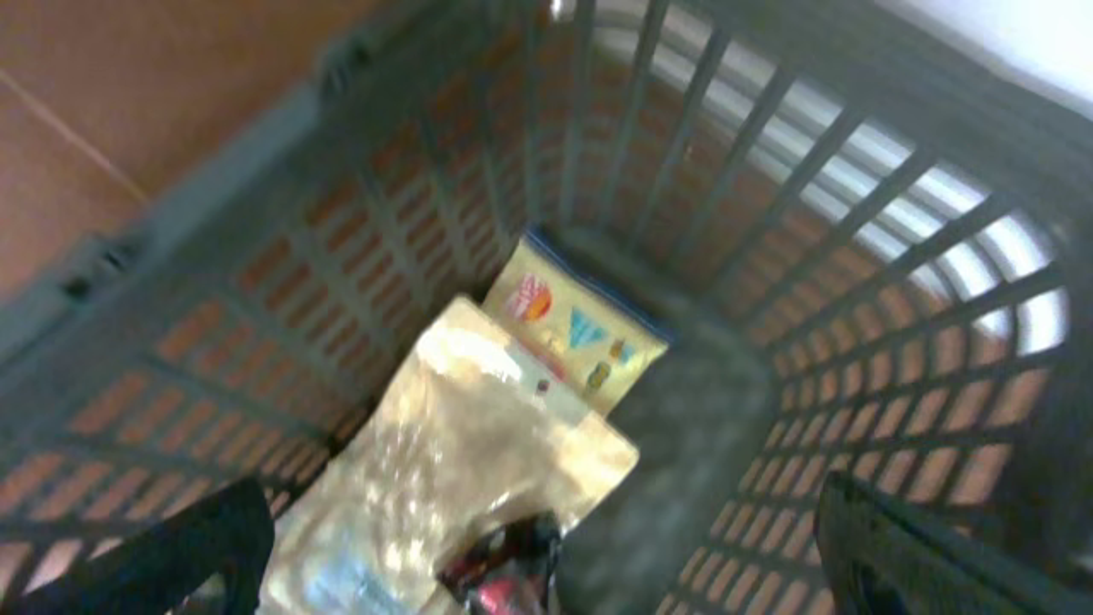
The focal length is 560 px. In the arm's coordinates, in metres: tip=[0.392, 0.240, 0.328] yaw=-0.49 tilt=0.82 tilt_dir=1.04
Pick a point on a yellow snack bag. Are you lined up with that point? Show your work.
Yellow snack bag: at (586, 332)
Spot straight below the gripper: (526, 516)
Error right in the image ≈ 0.041 m
Error up in the image ≈ 0.125 m
Image right, in the arm's axes = (cos(yaw), sin(yaw)) = (cos(-0.49), sin(-0.49)) = (0.882, -0.471)
Image up, in the arm's axes = (-sin(yaw), cos(yaw)) = (0.471, 0.882)
Move = error right × image right + error up × image up = 0.041 × (0.882, -0.471) + 0.125 × (0.471, 0.882) = (0.095, 0.091) m
Target = tip + move = (0.392, 0.240) + (0.095, 0.091) = (0.487, 0.331) m
Length of the move = √(0.095² + 0.091²) = 0.132 m
Lined up (within 0.02 m)? 0.132 ≥ 0.02, so no
